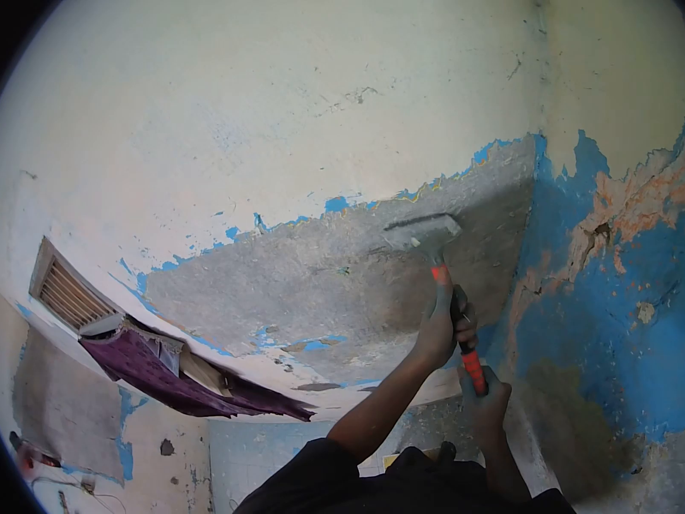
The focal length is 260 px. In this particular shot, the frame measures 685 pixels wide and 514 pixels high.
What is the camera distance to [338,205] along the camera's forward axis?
320mm

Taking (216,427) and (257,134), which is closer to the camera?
(257,134)

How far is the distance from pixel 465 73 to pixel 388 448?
2063 mm

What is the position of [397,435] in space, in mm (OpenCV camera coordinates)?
(365, 1276, 1541)

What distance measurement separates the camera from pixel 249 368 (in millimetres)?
726

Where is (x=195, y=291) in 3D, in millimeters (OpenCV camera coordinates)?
(-275, 61, 431)

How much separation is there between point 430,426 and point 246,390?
1.35 metres

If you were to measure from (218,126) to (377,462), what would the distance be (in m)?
2.03

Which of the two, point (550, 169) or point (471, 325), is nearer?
point (550, 169)

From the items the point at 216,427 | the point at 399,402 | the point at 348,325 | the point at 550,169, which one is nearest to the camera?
the point at 550,169

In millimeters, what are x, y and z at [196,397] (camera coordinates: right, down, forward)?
(-658, 597, 901)

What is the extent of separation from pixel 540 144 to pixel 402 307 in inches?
15.47

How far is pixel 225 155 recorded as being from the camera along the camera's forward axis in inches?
10.05

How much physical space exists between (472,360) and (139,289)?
609mm

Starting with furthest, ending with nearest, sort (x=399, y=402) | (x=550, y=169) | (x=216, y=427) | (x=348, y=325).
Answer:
(x=216, y=427) → (x=348, y=325) → (x=399, y=402) → (x=550, y=169)

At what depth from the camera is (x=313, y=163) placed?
0.28 m

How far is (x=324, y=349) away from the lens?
648 mm

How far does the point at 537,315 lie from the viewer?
1.211 feet

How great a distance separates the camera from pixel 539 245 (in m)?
0.33

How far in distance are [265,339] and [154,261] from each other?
12.54 inches

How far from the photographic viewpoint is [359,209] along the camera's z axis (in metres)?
0.33

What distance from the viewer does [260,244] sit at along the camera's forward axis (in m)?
0.36

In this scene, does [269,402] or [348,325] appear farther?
[269,402]
